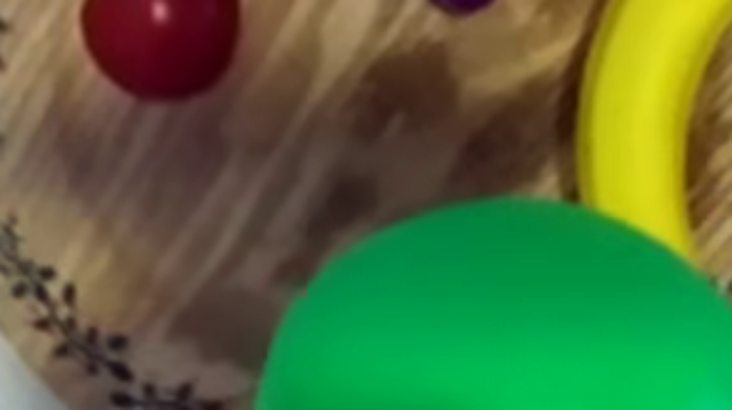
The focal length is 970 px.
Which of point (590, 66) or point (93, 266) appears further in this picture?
point (93, 266)

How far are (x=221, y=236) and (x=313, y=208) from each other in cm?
3.4

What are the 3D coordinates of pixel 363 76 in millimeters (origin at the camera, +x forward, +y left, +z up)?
(327, 1, 44)

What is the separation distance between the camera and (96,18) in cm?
28.6

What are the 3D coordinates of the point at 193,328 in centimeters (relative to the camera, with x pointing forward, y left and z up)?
(33.6, 6.1, -4.3)

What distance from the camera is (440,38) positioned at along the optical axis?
32.4cm

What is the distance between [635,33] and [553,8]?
0.043 metres

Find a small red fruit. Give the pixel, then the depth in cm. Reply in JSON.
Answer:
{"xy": [161, 16], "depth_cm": 28.4}

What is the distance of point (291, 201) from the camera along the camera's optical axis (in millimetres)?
333

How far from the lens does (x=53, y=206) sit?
33.3cm

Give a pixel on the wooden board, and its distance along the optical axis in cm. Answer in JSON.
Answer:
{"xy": [321, 193], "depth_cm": 33.2}

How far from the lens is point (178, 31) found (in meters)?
0.287

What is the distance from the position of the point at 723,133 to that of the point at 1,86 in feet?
0.831

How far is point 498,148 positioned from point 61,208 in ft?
0.509

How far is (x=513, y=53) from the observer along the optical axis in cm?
32.3

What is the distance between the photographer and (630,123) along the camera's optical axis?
0.287 metres

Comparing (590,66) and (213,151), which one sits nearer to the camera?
(590,66)

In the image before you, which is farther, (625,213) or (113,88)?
(113,88)

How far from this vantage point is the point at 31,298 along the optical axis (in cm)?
33.4
